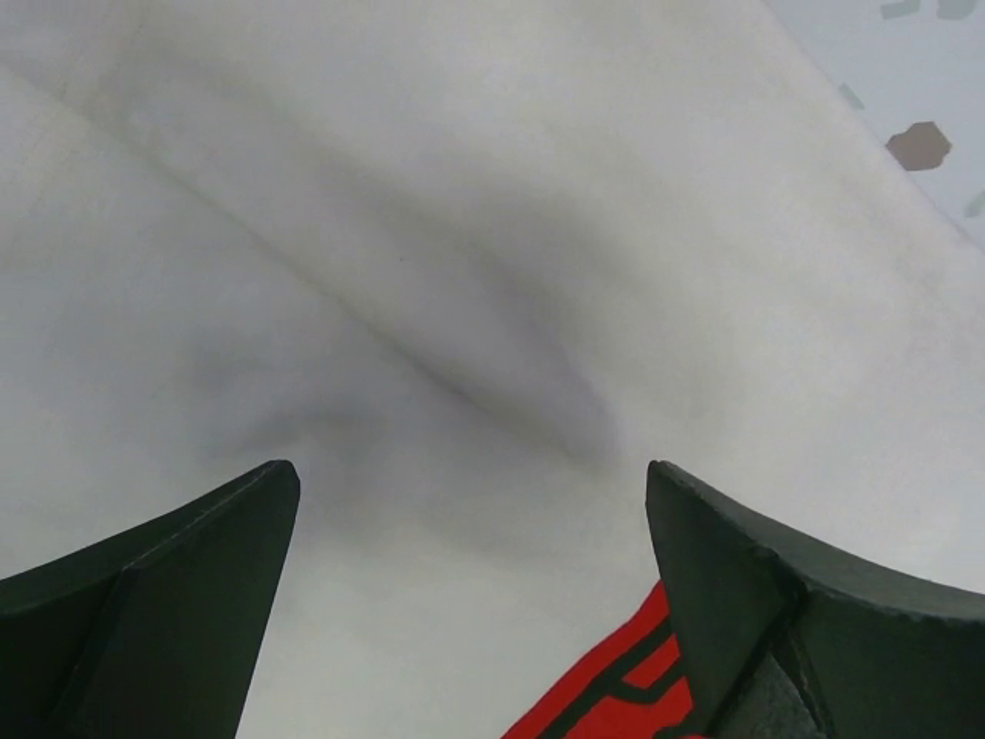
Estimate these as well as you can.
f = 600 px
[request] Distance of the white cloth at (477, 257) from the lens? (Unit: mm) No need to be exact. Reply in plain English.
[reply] Along the camera's viewing axis, the white cloth at (477, 257) is 151 mm out.
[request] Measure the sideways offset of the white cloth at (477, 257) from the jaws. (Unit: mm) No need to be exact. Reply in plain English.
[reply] With respect to the gripper tips, the lateral displacement of the white cloth at (477, 257) is 2 mm to the right.
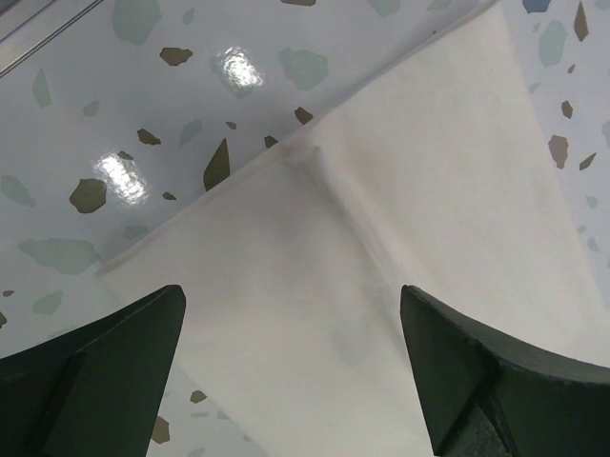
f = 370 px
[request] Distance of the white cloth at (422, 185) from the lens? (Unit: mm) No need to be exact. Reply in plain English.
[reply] Along the camera's viewing axis, the white cloth at (422, 185) is 203 mm out.
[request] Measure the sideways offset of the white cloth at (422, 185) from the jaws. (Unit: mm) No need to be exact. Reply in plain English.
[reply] With respect to the gripper tips, the lateral displacement of the white cloth at (422, 185) is 70 mm to the right.
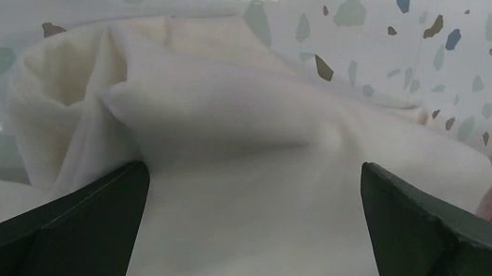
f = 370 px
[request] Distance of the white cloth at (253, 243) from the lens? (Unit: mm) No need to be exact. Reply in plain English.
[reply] Along the camera's viewing axis, the white cloth at (253, 243) is 190 mm out.
